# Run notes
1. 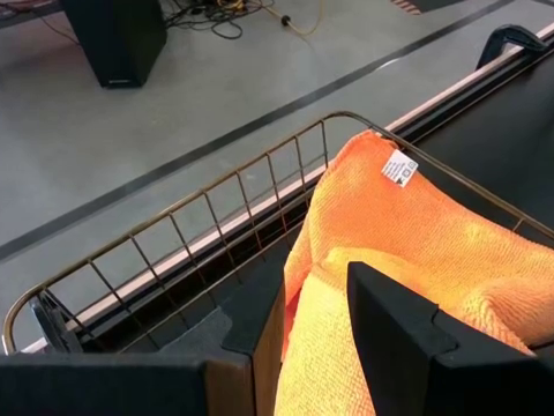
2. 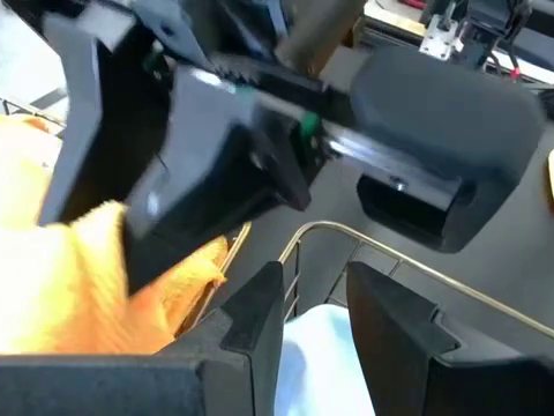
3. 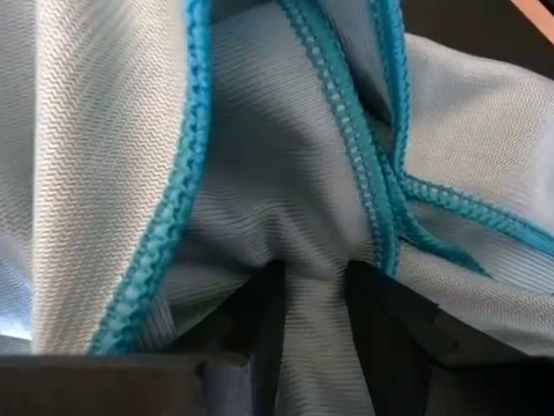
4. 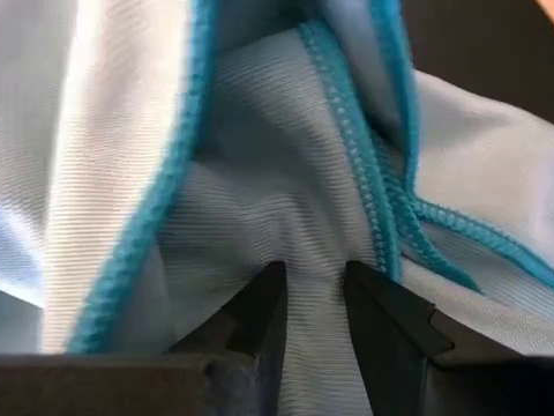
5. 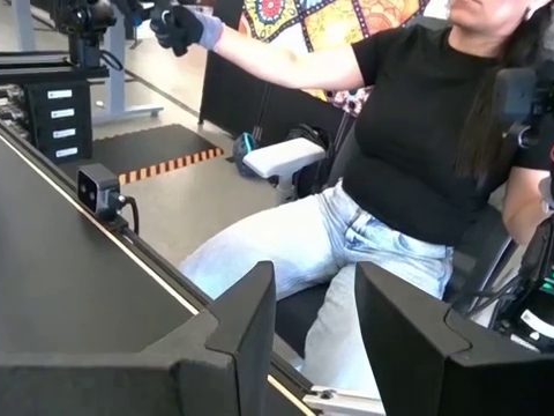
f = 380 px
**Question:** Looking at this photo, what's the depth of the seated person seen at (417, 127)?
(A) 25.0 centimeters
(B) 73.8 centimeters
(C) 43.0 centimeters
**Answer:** (B) 73.8 centimeters

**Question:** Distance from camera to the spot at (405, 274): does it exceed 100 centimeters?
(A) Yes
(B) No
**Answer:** (B) No

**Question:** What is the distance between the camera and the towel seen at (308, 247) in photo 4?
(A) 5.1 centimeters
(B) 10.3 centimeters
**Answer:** (B) 10.3 centimeters

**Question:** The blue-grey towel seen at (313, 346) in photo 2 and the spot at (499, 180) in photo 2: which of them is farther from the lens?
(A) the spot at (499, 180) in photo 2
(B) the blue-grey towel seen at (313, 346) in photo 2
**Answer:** (B) the blue-grey towel seen at (313, 346) in photo 2

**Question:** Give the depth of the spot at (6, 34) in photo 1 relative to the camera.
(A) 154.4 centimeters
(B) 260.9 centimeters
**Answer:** (B) 260.9 centimeters

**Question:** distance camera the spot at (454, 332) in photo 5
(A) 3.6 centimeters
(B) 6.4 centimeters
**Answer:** (B) 6.4 centimeters

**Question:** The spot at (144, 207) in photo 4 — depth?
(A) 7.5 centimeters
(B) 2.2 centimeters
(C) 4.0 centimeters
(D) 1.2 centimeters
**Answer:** (A) 7.5 centimeters

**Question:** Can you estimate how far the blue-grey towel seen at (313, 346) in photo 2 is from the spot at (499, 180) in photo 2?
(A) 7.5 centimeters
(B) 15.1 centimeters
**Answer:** (B) 15.1 centimeters

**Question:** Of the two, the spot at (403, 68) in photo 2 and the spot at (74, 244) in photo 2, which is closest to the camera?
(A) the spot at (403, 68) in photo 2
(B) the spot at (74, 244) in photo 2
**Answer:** (A) the spot at (403, 68) in photo 2

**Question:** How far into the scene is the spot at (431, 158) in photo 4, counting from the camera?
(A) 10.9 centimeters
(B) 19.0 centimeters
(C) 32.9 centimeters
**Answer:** (A) 10.9 centimeters

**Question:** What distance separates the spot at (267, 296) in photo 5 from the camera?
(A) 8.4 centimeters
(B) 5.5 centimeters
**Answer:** (A) 8.4 centimeters

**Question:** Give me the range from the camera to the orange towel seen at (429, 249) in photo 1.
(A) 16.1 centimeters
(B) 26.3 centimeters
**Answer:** (B) 26.3 centimeters

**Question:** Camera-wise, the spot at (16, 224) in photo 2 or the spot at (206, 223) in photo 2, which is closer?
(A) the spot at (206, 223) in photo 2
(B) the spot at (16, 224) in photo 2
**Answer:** (A) the spot at (206, 223) in photo 2

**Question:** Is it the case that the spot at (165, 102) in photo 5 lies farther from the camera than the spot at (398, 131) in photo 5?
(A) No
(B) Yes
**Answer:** (B) Yes

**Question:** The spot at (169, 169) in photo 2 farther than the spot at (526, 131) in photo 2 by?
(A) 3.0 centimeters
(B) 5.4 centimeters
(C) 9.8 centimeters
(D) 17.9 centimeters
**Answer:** (A) 3.0 centimeters

